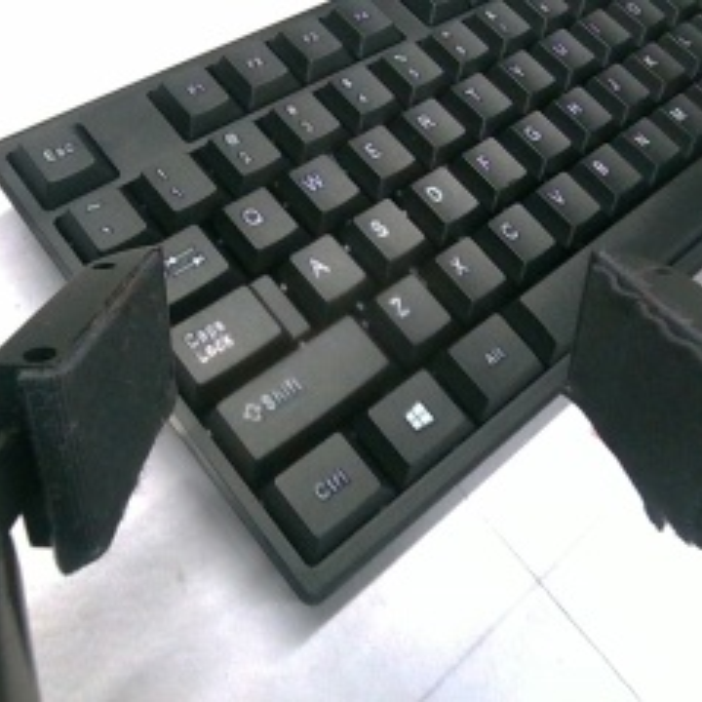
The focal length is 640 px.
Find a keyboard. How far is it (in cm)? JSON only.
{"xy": [378, 168], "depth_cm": 15.7}
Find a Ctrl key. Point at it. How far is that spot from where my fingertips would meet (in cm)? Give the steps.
Where the fingertips would meet: pixel (358, 323), depth ~ 10.8 cm
Ctrl key: pixel (323, 498), depth ~ 12.2 cm
Ahead = object depth - fingertip depth = 12.2 - 10.8 = 1.4 cm
Right of the fingertips ~ -0.6 cm
Down from the fingertips ~ 3.3 cm
Straight-line distance = sqrt(ahead**2 + right**2 + down**2) = sqrt(1.4**2 + (-0.6)**2 + 3.3**2) = 3.6 cm
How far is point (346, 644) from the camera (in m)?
0.127
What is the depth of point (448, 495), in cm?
14.4
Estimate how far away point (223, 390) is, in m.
0.131
